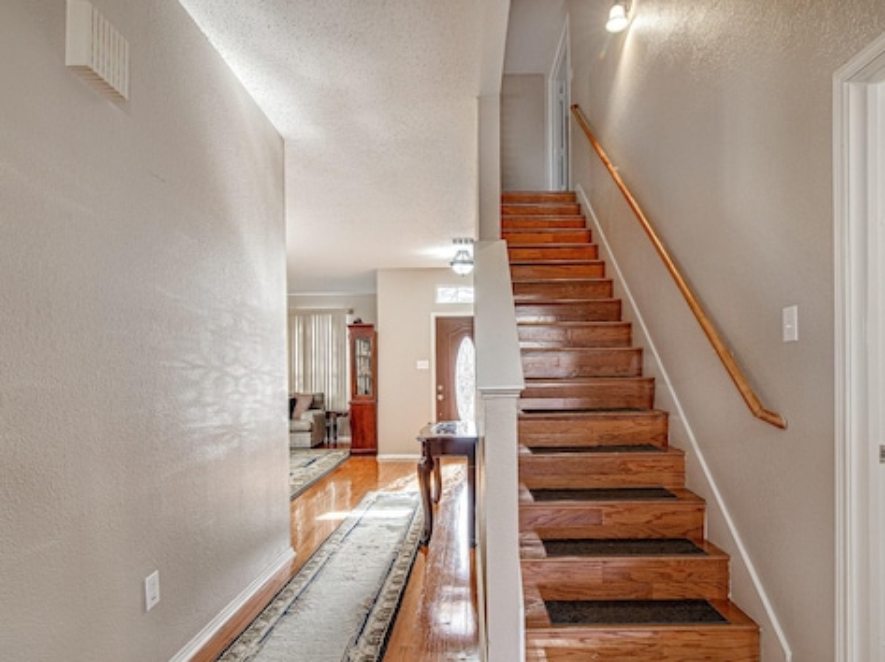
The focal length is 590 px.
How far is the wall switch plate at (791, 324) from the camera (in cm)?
186.8
